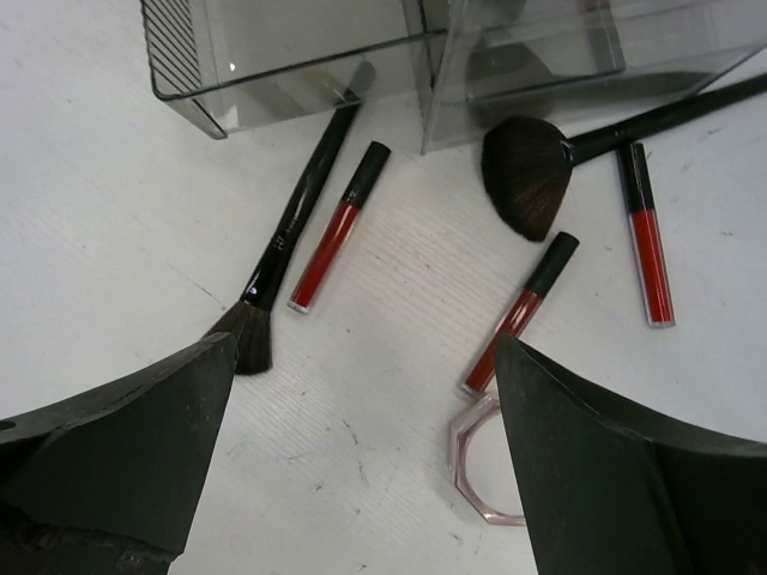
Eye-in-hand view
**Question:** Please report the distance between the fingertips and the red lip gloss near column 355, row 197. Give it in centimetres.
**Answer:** That's about 13.3cm.

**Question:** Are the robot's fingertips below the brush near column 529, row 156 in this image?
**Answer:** Yes.

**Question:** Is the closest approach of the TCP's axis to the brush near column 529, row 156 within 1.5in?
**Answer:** no

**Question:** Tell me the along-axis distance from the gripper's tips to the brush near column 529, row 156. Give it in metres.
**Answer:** That'd be 0.140m.

